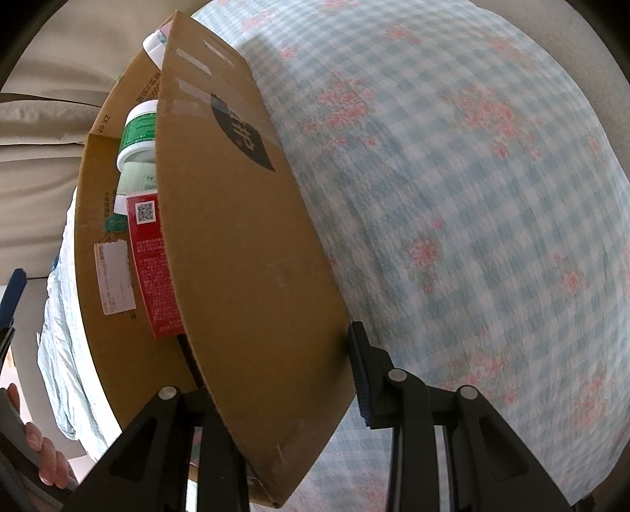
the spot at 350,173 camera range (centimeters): 30.0
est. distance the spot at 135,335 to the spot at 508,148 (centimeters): 65.4
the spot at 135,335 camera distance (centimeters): 33.9
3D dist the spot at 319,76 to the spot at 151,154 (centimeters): 29.6
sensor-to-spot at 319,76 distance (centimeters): 31.5
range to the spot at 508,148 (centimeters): 21.0
